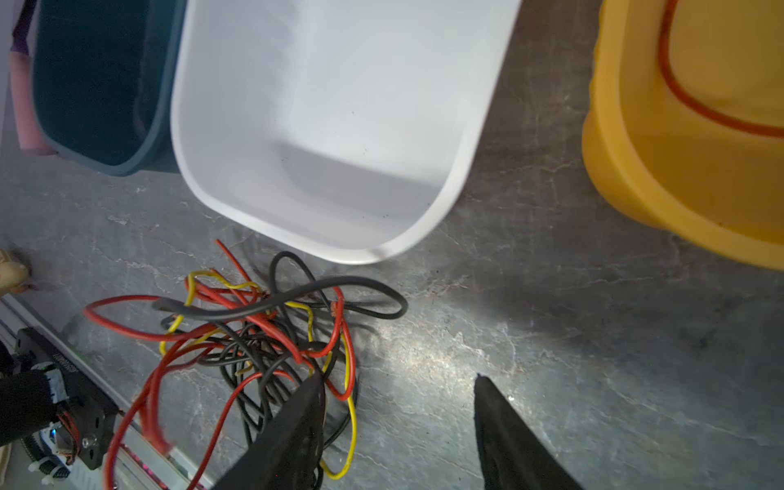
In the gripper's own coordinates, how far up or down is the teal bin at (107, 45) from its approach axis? up 117 mm
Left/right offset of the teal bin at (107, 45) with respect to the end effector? left 239 mm
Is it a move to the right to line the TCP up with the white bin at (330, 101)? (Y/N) N
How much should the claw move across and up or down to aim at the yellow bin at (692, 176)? right 133 mm; up 55 mm
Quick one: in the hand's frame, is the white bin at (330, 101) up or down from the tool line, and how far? up 80 mm
